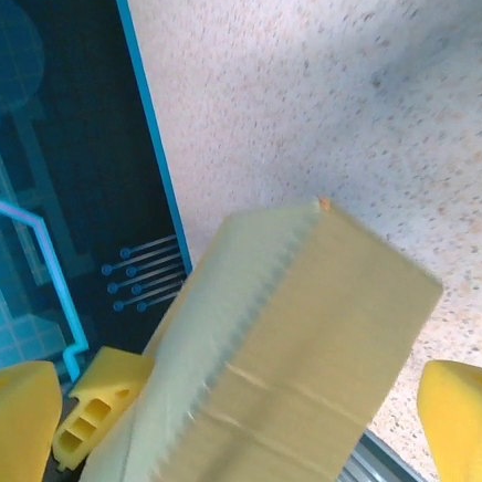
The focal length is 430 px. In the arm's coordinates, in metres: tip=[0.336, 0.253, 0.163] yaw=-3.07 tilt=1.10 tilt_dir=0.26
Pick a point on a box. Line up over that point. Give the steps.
Box: pixel (291, 338)
Spot straight below the gripper: (270, 366)
Error right in the picture ≈ -0.003 m
Error up in the picture ≈ 0.003 m
Picture right, in the arm's axes = (cos(yaw), sin(yaw)) = (cos(-3.07), sin(-3.07)) = (-0.997, -0.072)
Picture up, in the arm's axes = (-sin(yaw), cos(yaw)) = (0.072, -0.997)
Move = error right × picture right + error up × picture up = -0.003 × (-0.997, -0.072) + 0.003 × (0.072, -0.997) = (0.003, -0.003) m
New position = tip + move = (0.336, 0.253) + (0.003, -0.003) = (0.339, 0.250) m
Length of the move = √(0.003² + (-0.003)²) = 0.004 m
Lined up to begin with (within 0.02 m)? 0.004 < 0.02, so yes
